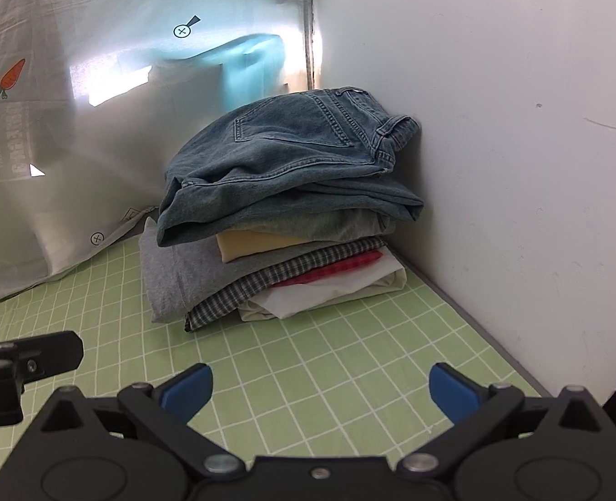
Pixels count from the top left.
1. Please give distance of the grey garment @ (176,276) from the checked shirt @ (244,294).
roughly 9.4 cm
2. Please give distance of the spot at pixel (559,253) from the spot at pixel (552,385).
roughly 16.7 cm
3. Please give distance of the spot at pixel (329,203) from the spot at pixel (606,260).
roughly 30.6 cm
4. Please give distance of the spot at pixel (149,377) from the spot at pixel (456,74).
roughly 53.3 cm
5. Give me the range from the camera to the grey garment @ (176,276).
That's 41.6 cm.
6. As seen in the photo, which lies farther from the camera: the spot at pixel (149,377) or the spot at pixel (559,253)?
The spot at pixel (149,377) is more distant.
